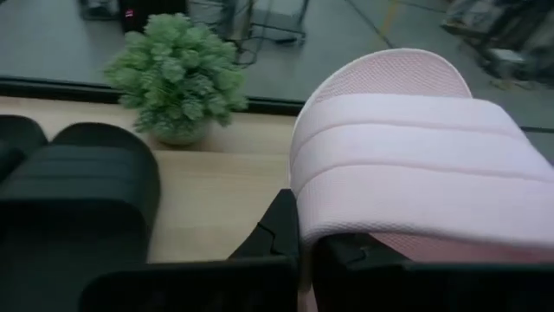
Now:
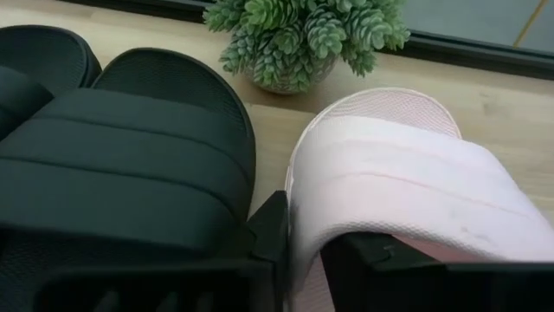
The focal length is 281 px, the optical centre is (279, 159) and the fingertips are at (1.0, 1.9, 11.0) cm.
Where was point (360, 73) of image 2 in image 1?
[223, 126]
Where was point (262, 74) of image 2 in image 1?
[160, 131]
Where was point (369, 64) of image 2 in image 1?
[228, 120]
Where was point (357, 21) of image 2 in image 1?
[208, 99]
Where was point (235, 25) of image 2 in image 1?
[140, 105]
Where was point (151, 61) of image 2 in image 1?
[90, 127]
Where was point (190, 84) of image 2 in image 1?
[116, 138]
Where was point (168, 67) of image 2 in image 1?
[100, 132]
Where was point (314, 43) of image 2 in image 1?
[186, 112]
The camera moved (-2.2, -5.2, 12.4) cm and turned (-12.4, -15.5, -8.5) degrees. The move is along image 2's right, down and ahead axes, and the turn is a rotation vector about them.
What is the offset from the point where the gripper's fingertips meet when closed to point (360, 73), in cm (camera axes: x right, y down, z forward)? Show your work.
In image 1: (223, 126)
Lens distortion: small
With the camera's turn undone = (223, 126) rotated by (12.4, 15.5, 8.5) degrees = (309, 60)
Shift in x = 309 - 360 = -51 px
Pixels from centre = 309 - 279 = 30 px
Depth = (focal length * move right - pixels from centre * move ahead) / shift = (281 * (-2.2) - 30 * 12.4) / (-51) = (-618.2 - 372) / (-51) = -990.2 / (-51) = 19.4 cm
Right of the camera = (x - centre x) * depth / focal length = (360 - 279) * 19.4 / 281 = 5.6 cm
Down from the camera = (y - centre y) * depth / focal length = (73 - 159) * 19.4 / 281 = -5.9 cm
Offset = (right, down, depth) - fingertips = (5.6, -5.9, 19.4) - (1.0, 1.9, 11.0) = (4.6, -7.8, 8.4) cm
Would closing now pinch that exact spot? no
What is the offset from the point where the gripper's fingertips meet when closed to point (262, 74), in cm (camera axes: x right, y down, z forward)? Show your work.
In image 1: (160, 131)
Lens distortion: small, but the shift is too small to rely on once the turn is undone
Estimated depth ≈ 18.0 cm
Right of the camera = (x - centre x) * depth / focal length = (262 - 279) * 18.0 / 281 = -1.1 cm
Down from the camera = (y - centre y) * depth / focal length = (74 - 159) * 18.0 / 281 = -5.4 cm
Offset = (right, down, depth) - fingertips = (-1.1, -5.4, 18.0) - (1.0, 1.9, 11.0) = (-2.1, -7.3, 7.0) cm
Would closing now pinch that exact spot? no
